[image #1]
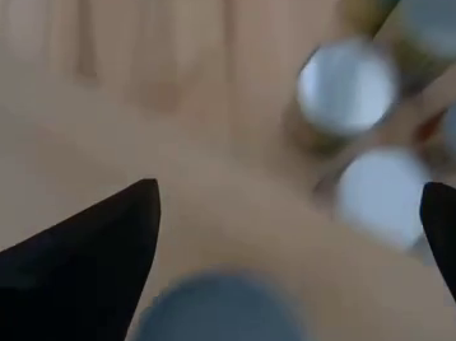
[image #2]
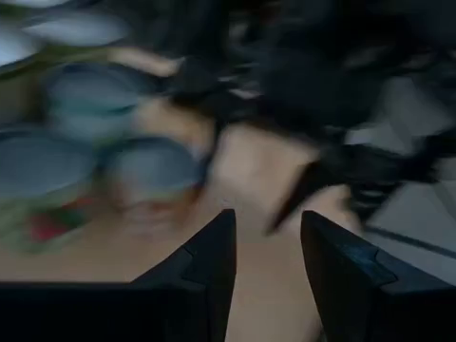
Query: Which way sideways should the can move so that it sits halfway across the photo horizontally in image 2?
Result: right
